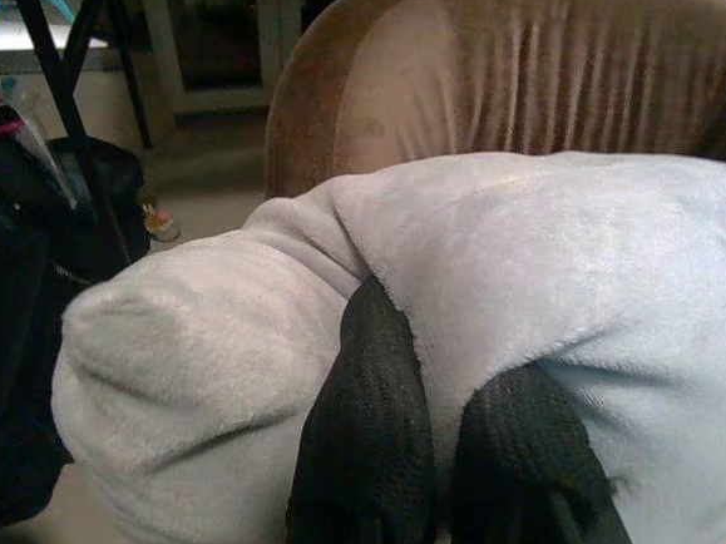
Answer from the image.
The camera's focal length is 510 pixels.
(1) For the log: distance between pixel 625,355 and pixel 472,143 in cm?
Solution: About 73.3cm
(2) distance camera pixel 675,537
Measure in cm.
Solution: About 9.3cm
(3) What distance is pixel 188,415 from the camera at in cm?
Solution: About 8.6cm
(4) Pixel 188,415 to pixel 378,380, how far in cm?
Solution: About 3.8cm
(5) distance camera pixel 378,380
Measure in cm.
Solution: About 6.5cm
